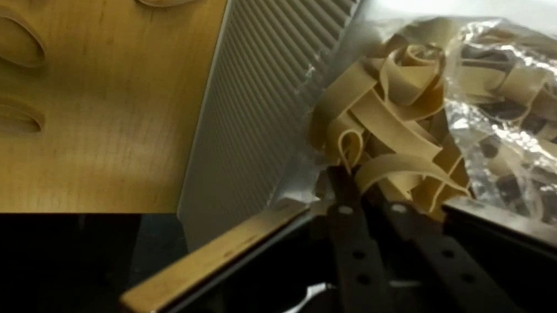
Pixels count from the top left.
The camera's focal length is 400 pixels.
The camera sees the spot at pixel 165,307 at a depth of 0.084 meters.
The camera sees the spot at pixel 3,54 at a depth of 0.291 meters.
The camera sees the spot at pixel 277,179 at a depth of 0.236 meters.
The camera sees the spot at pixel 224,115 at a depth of 0.318 meters.
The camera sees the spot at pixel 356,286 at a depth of 0.085 meters.
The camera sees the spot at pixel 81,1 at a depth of 0.282 meters.
